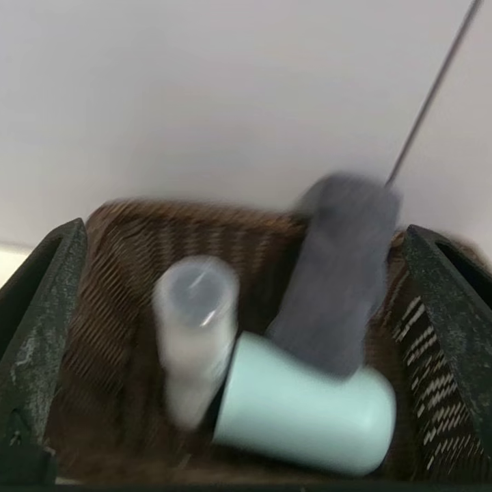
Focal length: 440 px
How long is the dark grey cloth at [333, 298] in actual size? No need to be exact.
Around 13 cm.
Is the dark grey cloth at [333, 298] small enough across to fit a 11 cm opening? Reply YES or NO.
YES.
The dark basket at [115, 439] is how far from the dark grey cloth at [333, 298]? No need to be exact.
Around 18 cm.
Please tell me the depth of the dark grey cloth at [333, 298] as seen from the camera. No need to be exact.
Around 28 cm.
